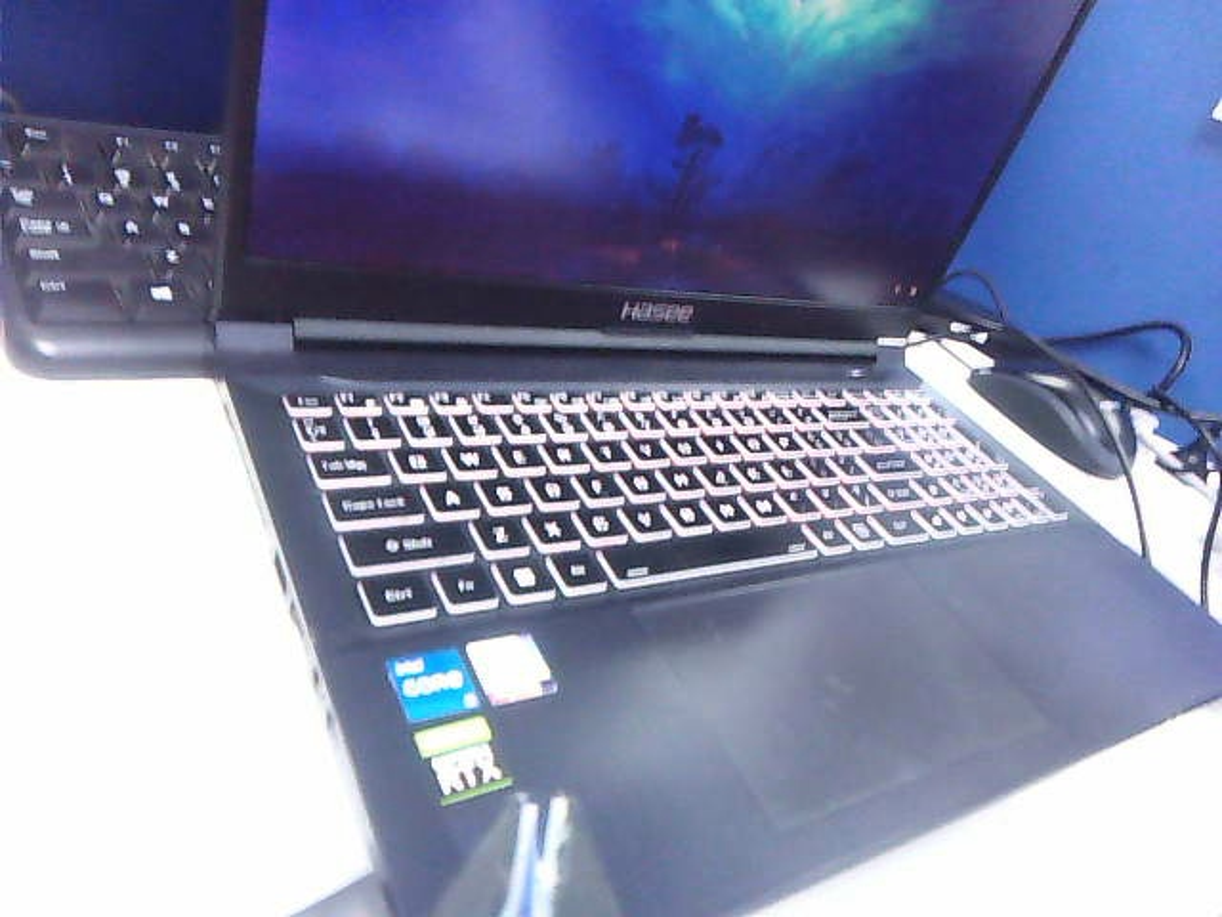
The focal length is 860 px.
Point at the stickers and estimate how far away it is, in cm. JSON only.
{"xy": [459, 698], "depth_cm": 21.5}
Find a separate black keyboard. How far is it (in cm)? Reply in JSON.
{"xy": [105, 211], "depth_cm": 33.3}
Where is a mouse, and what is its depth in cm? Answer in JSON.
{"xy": [1045, 409], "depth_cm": 50.5}
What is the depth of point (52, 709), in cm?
19.5
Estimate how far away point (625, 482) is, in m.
0.313
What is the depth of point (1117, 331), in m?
0.724
